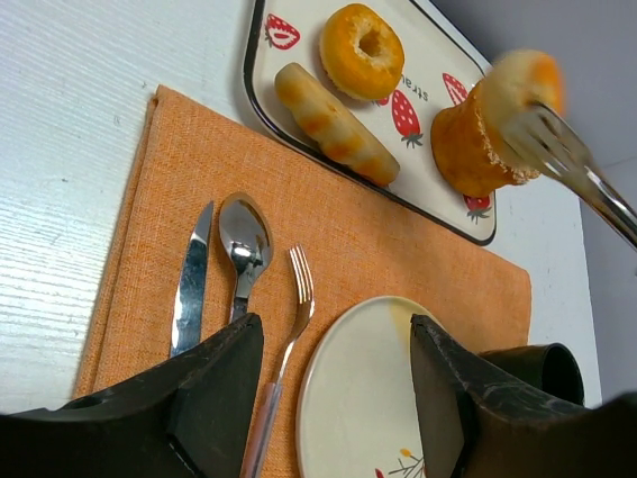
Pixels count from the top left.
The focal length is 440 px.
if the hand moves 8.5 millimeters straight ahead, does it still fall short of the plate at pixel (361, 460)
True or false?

true

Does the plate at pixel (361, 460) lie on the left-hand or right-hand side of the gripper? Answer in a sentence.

Relative to my fingers, the plate at pixel (361, 460) is on my right.

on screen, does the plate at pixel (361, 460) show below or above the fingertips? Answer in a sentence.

In the image, the plate at pixel (361, 460) is below the fingertips.

